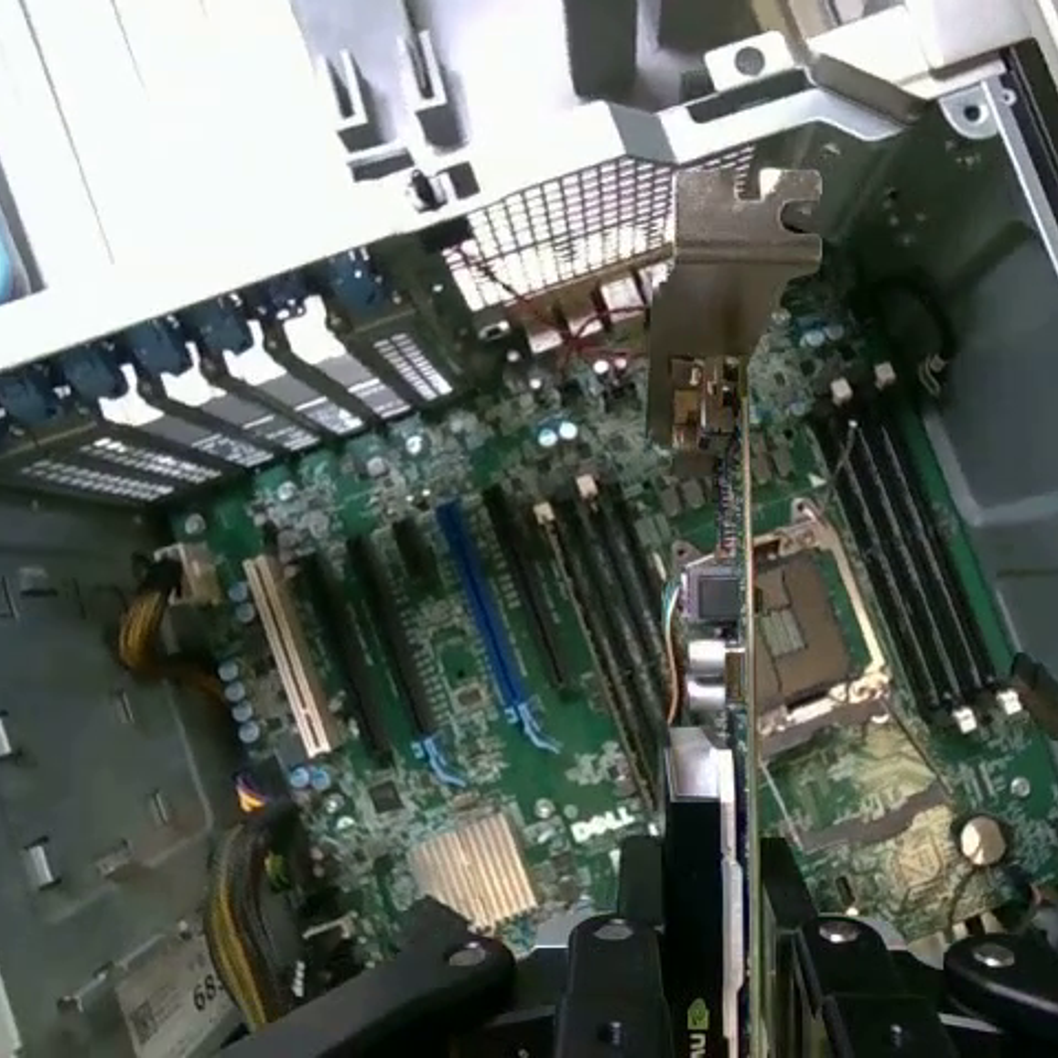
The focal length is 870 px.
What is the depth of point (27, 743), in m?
0.257
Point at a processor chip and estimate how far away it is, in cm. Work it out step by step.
Pixel: (803, 655)
Opposite edges: (803, 554), (803, 702)
Size in pixels = 702 - 554 = 148 px
Real size ≈ 6.3 cm
Depth = focal length × real size / size in pixels = 870 × 6.3 / 148 = 37.0 cm
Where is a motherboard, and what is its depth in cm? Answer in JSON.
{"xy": [439, 633], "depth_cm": 37.2}
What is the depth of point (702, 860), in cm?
12.1
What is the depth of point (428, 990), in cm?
8.7
